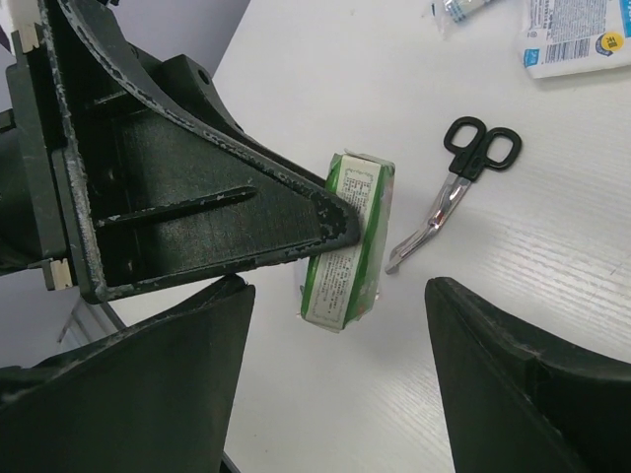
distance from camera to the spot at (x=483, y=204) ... 31.6 centimeters.
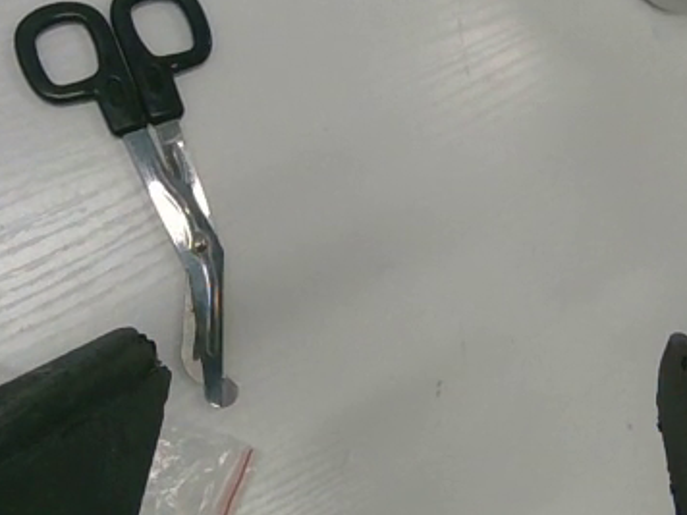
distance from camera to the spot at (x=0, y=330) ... 27.5 centimeters.
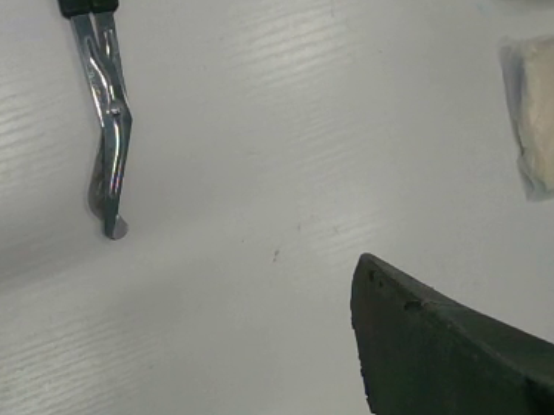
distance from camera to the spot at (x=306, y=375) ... 32.3 centimeters.
